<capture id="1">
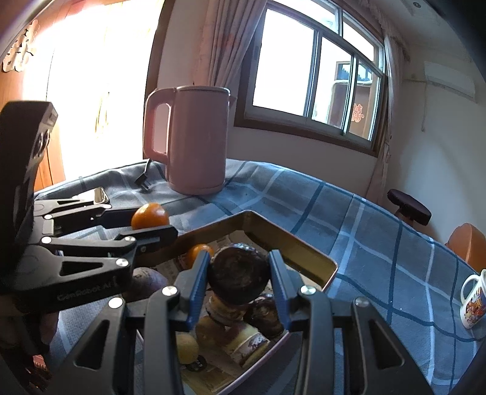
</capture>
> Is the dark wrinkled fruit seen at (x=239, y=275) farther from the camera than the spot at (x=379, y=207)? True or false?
False
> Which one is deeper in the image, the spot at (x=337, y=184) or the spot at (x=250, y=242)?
The spot at (x=337, y=184)
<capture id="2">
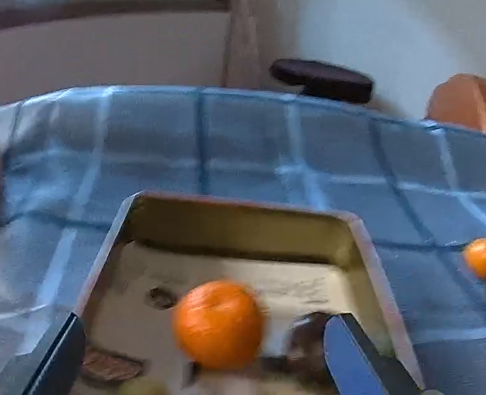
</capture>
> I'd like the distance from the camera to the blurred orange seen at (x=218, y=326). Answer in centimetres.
17.5 centimeters
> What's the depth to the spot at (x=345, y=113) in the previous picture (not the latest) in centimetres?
142.7 centimeters
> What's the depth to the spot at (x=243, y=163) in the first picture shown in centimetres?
49.0 centimeters
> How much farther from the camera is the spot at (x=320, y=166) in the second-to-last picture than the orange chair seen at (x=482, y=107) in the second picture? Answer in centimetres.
26.1 centimeters
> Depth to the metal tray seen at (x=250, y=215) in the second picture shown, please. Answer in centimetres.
25.7 centimeters
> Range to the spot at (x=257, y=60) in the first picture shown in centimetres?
90.6 centimeters
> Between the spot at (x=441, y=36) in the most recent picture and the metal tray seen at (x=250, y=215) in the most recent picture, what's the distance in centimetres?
250.5 centimeters
